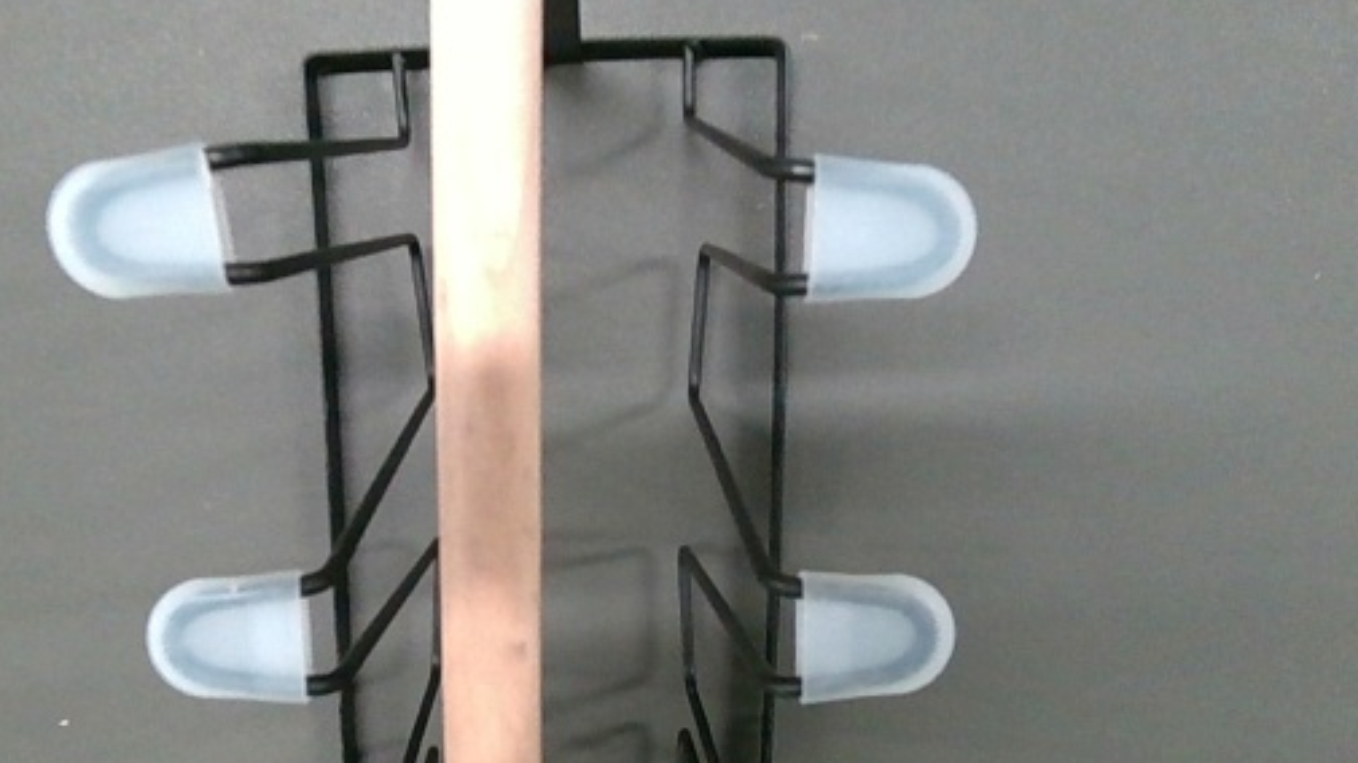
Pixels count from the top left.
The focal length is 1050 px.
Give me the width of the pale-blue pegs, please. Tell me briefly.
It measures about 2.5 cm.
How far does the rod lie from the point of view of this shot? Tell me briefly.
It's about 13.0 cm away.
